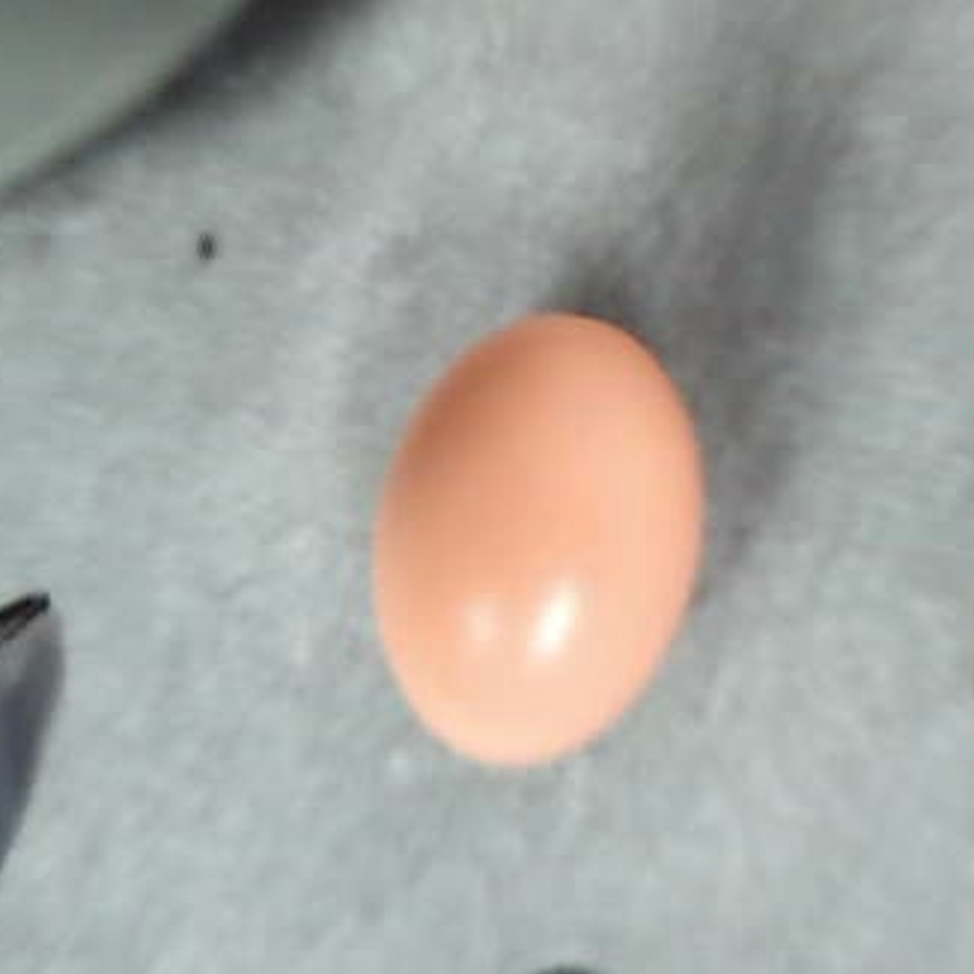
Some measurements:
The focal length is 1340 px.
[request] What is the forward (approach-axis) distance from the jaw tips to the egg at [543, 498]?
[A] 35 millimeters
[B] 51 millimeters
[reply] A
